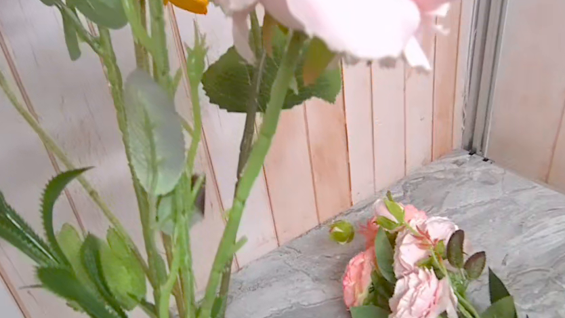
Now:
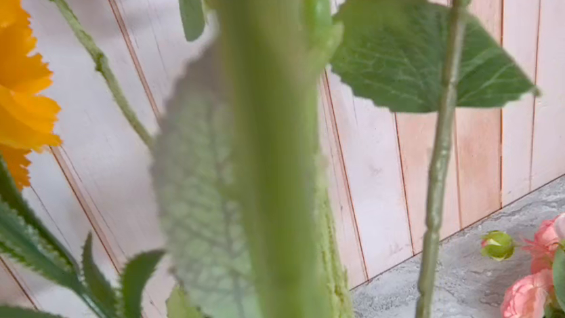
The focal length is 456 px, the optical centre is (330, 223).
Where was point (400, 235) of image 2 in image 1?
[266, 229]
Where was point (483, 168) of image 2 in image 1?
[334, 172]
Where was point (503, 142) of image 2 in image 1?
[349, 151]
